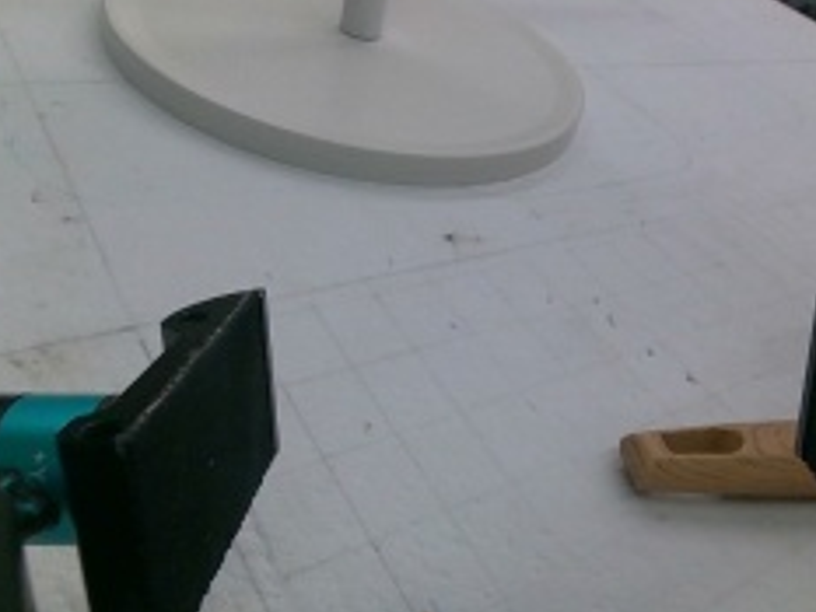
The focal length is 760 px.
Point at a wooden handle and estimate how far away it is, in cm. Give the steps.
Location: (712, 459)
Endpoints: (723, 424), (723, 494)
Apparent size = 494 - 424 = 70 px
Actual size ≈ 1.8 cm
Depth = focal length · actual size / apparent size = 760 · 1.8 / 70 = 19.5 cm
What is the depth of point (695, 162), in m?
0.358
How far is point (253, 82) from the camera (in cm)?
28.0
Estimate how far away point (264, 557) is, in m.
0.155
